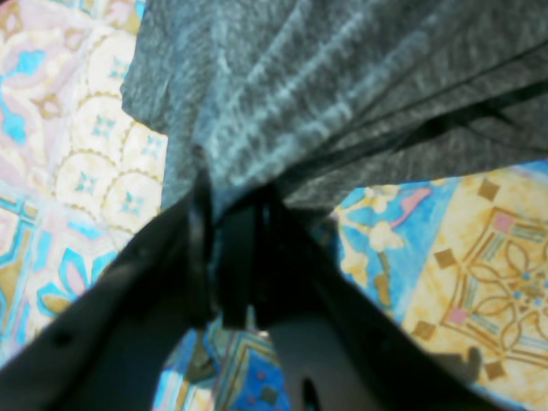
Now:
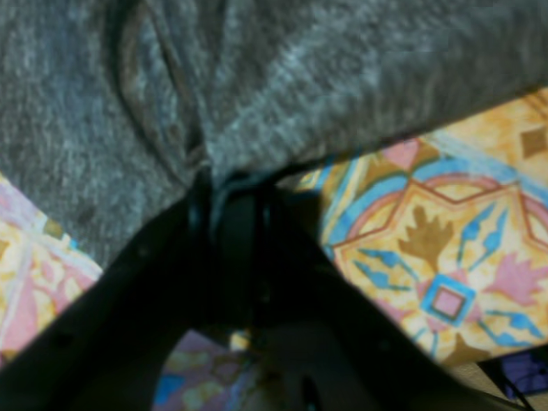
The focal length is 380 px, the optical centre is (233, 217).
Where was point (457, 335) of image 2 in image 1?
out of view
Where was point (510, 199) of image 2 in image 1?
hidden
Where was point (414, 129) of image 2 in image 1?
hidden
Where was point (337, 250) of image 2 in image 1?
out of view
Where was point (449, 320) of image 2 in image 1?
out of view
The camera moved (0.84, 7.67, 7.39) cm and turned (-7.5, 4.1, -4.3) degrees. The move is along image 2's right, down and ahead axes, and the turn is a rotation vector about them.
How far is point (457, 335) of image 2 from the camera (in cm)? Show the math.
Same point in image 1: out of view, so can't triangulate
Depth by eye ~ 12.6 cm
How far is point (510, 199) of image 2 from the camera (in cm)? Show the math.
Same point in image 1: hidden, so can't triangulate
Depth by eye ~ 11.8 cm
